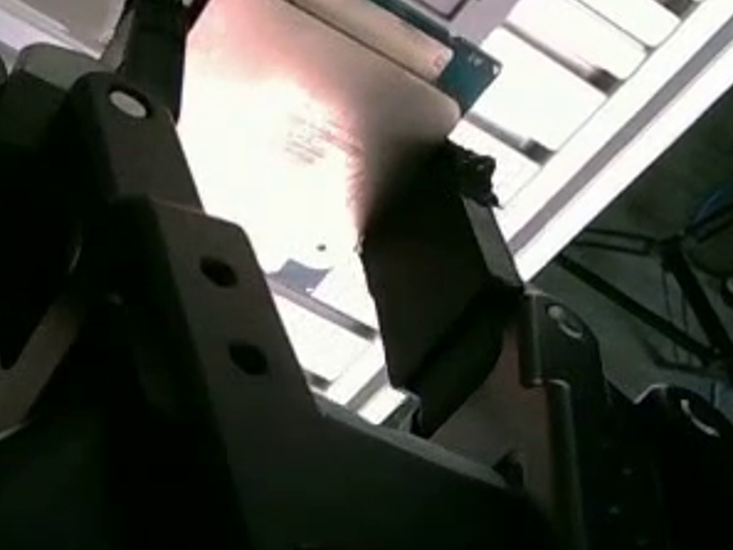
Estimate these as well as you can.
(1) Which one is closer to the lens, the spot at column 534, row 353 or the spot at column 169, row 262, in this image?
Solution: The spot at column 169, row 262
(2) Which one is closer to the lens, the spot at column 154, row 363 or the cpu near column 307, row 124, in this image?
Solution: The spot at column 154, row 363
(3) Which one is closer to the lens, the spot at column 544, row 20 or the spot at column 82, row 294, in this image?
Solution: The spot at column 82, row 294
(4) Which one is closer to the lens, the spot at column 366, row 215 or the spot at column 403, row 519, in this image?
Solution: The spot at column 403, row 519
